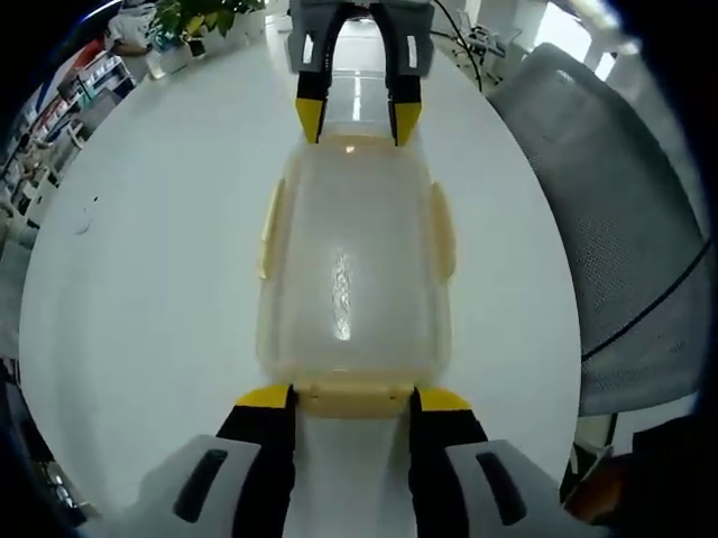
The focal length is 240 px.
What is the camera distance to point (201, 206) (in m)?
0.165

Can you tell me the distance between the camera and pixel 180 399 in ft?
0.380

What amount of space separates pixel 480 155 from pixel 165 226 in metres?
0.307

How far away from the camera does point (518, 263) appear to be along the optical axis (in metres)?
0.152

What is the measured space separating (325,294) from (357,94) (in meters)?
0.241

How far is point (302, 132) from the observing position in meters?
0.192

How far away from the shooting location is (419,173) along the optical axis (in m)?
0.174

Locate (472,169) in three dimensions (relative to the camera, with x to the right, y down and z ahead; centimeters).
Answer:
(10.5, -9.8, 18.1)

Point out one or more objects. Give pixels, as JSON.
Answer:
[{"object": "grey chair", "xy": [606, 224]}, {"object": "white table", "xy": [146, 258]}]

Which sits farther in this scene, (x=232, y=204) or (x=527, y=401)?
(x=232, y=204)

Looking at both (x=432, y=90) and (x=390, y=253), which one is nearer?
(x=390, y=253)

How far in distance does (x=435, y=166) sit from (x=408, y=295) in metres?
0.119

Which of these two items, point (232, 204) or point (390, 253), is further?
point (232, 204)

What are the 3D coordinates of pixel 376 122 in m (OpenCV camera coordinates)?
(0.019, -0.152, 0.198)

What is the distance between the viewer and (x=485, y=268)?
150 millimetres

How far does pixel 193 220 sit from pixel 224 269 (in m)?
0.064

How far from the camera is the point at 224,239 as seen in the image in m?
0.155

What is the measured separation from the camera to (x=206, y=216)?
0.531 feet
